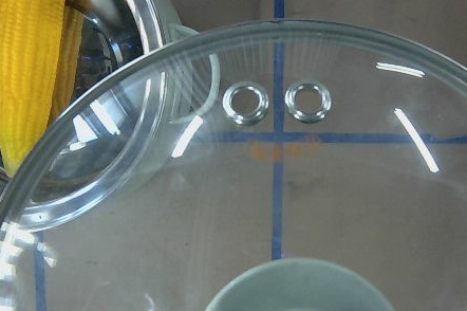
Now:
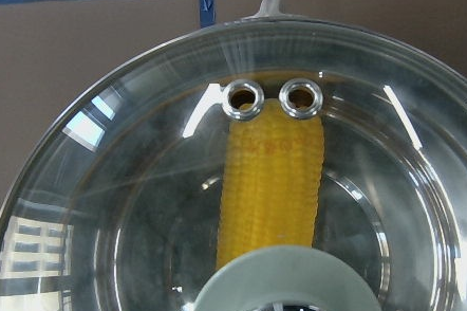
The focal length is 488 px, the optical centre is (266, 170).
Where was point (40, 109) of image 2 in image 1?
out of view
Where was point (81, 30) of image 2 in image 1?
out of view
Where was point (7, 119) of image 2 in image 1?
out of view
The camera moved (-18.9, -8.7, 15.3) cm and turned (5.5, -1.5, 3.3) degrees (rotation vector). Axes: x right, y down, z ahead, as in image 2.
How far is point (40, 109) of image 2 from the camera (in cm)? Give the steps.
Same point in image 1: out of view, so can't triangulate
Depth by eye ~ 32.7 cm
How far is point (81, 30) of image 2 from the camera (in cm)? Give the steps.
Same point in image 1: out of view, so can't triangulate
Depth by eye ~ 32.5 cm
